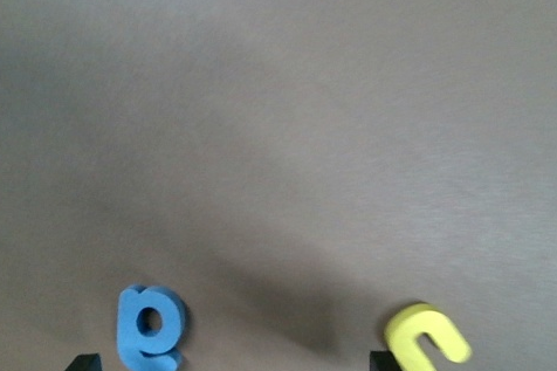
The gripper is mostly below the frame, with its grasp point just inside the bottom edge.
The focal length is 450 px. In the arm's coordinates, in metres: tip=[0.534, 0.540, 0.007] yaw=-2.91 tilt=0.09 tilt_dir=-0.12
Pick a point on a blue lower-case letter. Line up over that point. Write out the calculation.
Blue lower-case letter: pixel (149, 352)
Spot straight below the gripper: (240, 347)
Error right in the image ≈ -0.034 m
Error up in the image ≈ 0.001 m
Image right, in the arm's axes = (cos(yaw), sin(yaw)) = (cos(-2.91), sin(-2.91)) = (-0.973, -0.230)
Image up, in the arm's axes = (-sin(yaw), cos(yaw)) = (0.230, -0.973)
Move = error right × image right + error up × image up = -0.034 × (-0.973, -0.230) + 0.001 × (0.230, -0.973) = (0.033, 0.007) m
Goal = tip + move = (0.534, 0.540) + (0.033, 0.007) = (0.567, 0.547) m
Distance to move = √(0.033² + 0.007²) = 0.034 m
Lined up before moving (within 0.02 m)? 0.034 ≥ 0.02, so no
